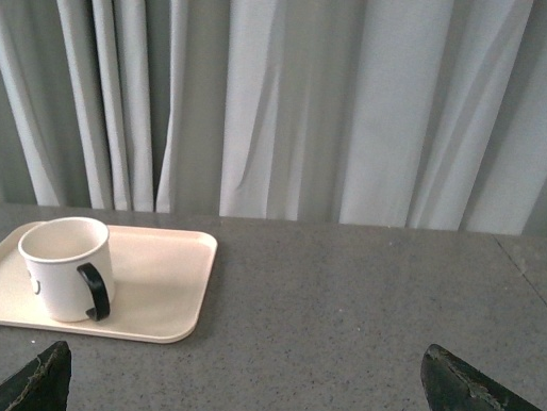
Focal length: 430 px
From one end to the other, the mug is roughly 12.1 cm.
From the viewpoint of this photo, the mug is 44.8 cm away.
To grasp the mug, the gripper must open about 8.2 cm.
